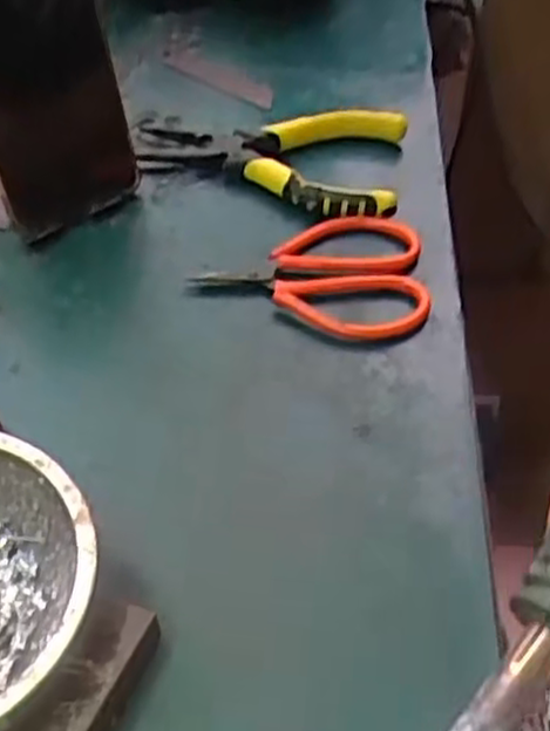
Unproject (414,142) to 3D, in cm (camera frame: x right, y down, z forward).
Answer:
(7.5, -12.0, 49.9)

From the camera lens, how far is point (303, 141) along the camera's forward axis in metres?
0.501

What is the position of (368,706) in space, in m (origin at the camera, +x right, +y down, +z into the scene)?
(0.034, 0.123, 0.305)

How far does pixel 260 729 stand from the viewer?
0.297 m

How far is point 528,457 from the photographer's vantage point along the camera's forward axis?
46.35 inches

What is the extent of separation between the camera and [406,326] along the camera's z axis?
41.7cm

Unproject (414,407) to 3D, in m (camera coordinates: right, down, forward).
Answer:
(0.062, 0.019, 0.392)

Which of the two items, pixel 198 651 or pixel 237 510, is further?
pixel 237 510

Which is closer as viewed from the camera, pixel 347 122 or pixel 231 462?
pixel 231 462

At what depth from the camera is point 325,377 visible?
15.99 inches

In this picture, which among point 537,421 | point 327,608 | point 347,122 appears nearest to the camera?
point 327,608

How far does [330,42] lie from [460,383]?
0.259 metres

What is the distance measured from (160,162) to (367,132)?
0.380 feet

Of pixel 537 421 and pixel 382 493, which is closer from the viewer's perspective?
pixel 382 493

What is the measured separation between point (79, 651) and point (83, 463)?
97mm

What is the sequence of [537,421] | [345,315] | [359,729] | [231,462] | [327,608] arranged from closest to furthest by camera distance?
[359,729] < [327,608] < [231,462] < [345,315] < [537,421]

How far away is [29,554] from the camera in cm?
33.3

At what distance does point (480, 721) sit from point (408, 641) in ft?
0.359

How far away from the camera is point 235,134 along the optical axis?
499 millimetres

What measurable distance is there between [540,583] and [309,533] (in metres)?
0.138

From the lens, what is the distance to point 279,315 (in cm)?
43.1

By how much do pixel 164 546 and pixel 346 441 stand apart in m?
0.092

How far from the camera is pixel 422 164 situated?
489 mm
